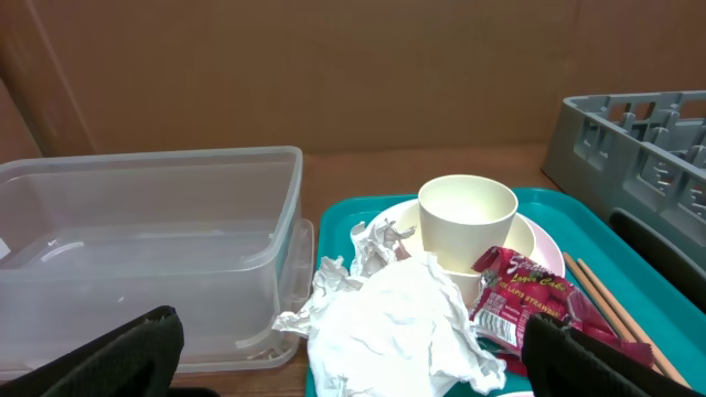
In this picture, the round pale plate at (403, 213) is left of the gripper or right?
right

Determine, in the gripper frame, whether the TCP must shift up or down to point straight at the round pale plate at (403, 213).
down

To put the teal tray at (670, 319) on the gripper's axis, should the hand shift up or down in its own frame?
down

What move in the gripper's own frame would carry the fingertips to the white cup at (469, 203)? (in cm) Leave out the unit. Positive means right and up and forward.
(9.9, -6.6, 20.3)

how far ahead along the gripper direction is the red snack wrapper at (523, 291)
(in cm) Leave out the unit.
13.2

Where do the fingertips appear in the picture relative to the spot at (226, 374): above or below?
Above

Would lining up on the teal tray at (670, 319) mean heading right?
Yes

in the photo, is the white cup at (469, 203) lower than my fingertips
No

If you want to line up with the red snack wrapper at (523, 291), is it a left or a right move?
right

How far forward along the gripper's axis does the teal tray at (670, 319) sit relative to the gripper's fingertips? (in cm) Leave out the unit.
14.4

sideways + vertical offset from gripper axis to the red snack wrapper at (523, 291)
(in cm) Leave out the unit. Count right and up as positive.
(12.3, -10.2)

